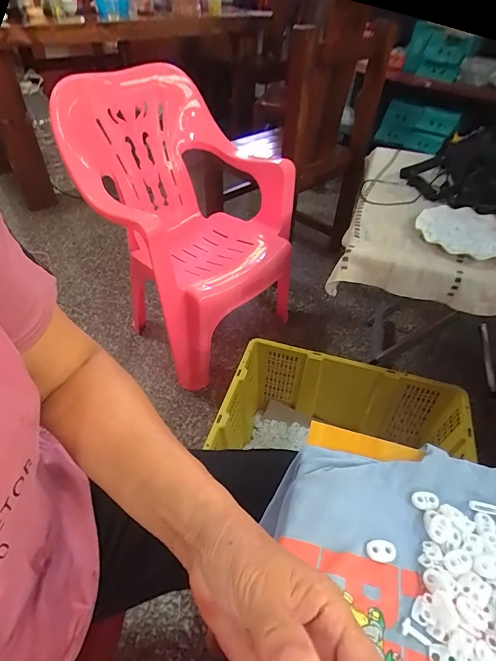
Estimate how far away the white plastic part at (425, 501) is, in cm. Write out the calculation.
Opposite edges: (411, 501), (439, 501)
Real span ≈ 2.5 cm
Span in the image = 439 - 411 = 28 px
Focal length ≈ 380 px
Distance = focal length · real span / span in the image = 380 · 2.5 / 28 = 33.9 cm
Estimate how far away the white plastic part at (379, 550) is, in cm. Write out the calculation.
Opposite edges: (365, 551), (396, 551)
Real span ≈ 2.5 cm
Span in the image = 396 - 365 = 31 px
Distance = focal length · real span / span in the image = 380 · 2.5 / 31 = 30.6 cm
